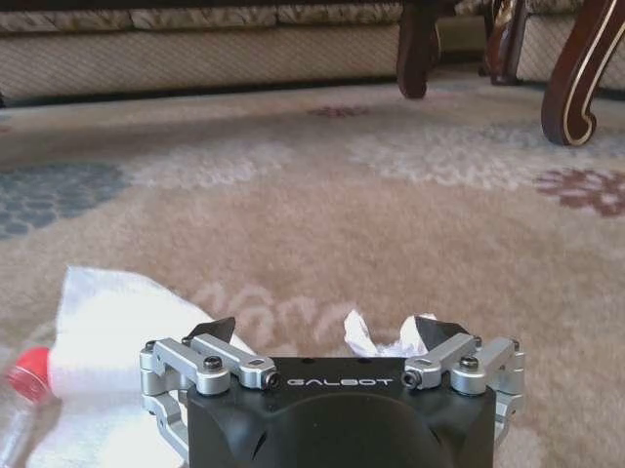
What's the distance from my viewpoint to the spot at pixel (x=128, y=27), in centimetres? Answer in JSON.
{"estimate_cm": 145.0}

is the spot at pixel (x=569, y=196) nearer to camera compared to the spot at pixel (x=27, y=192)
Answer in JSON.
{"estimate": true}

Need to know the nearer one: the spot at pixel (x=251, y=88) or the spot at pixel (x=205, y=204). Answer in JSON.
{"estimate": "spot at pixel (x=205, y=204)"}

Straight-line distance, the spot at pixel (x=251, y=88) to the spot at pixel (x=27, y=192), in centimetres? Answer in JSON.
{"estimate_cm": 123.9}

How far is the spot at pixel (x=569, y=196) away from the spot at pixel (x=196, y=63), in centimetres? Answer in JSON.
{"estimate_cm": 147.3}

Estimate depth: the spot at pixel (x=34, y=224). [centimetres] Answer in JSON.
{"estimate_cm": 51.6}

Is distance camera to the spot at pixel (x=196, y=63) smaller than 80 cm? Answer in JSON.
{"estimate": false}

